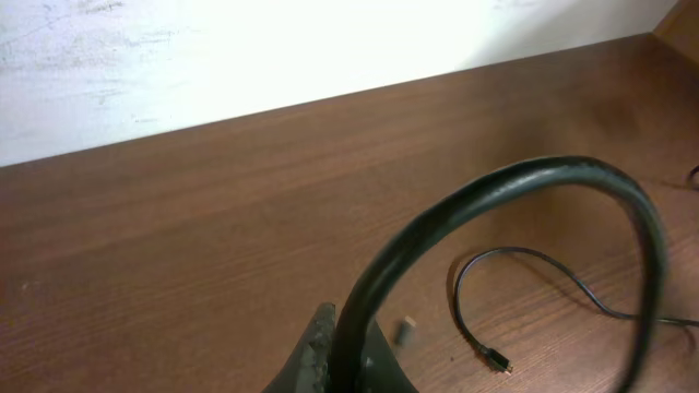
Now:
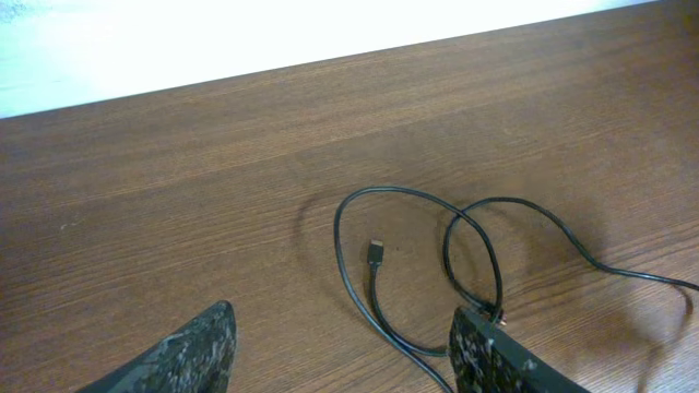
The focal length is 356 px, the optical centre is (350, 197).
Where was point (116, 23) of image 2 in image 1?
[85, 80]
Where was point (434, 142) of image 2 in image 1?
[400, 181]
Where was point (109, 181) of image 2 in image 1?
[76, 236]
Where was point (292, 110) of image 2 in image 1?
[262, 156]
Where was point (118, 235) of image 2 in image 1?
[85, 291]
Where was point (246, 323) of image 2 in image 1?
[219, 376]
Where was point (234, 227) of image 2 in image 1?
[206, 276]
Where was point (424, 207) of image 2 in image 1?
hidden
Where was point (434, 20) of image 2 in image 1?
[395, 66]
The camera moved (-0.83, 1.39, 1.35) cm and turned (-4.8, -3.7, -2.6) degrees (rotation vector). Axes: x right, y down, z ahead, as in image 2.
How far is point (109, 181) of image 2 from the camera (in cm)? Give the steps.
Match in image 1: (76, 236)
Lens distortion: small
With the camera's turn undone = (76, 236) rotated by (4.8, 3.7, 2.6) degrees = (111, 194)
Parallax in y = 194 - 181 = 13 px
Pixels from centre = 194 - 197 = -3 px
Depth = (focal length × move down - pixels from centre × move ahead) / parallax = (356 × 1.39 - (-3) × 1.35) / 13 = (494.84 - (-4.05)) / 13 = 498.89 / 13 = 38.4 cm
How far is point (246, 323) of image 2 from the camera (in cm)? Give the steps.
Match in image 1: (219, 376)
Lens distortion: small
With the camera's turn undone = (219, 376) rotated by (4.8, 3.7, 2.6) degrees = (242, 332)
Parallax in y = 332 - 323 = 9 px, too small to triangulate
Depth by eye ≈ 33.4 cm
